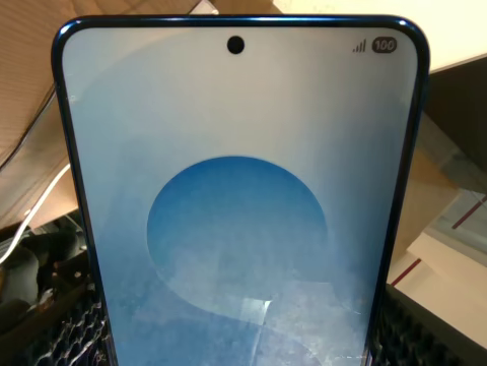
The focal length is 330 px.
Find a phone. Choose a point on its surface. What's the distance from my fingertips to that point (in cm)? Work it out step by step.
Where the fingertips would meet: at (236, 300), depth: about 9.5 cm
Phone: at (240, 117), depth: about 7.2 cm
Ahead = object depth - fingertip depth = 7.2 - 9.5 = -2.3 cm
Right of the fingertips: about 0.1 cm
Down from the fingertips: about -4.8 cm
Total distance = sqrt(ahead^2 + right^2 + down^2) = sqrt((-2.3)^2 + 0.1^2 + (-4.8)^2) = 5.3 cm
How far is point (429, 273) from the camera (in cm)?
269.0
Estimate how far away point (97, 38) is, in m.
0.066
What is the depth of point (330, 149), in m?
0.073
